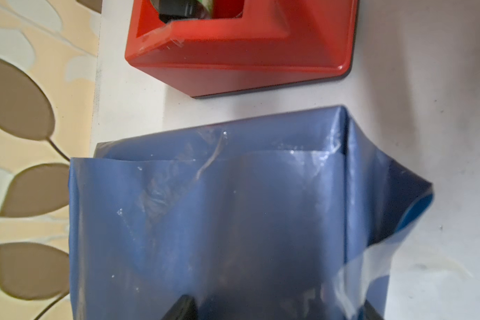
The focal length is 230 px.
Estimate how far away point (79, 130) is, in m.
0.378
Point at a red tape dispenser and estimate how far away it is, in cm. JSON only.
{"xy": [246, 38], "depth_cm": 12.8}
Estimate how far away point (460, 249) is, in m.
0.108
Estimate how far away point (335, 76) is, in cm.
15.1
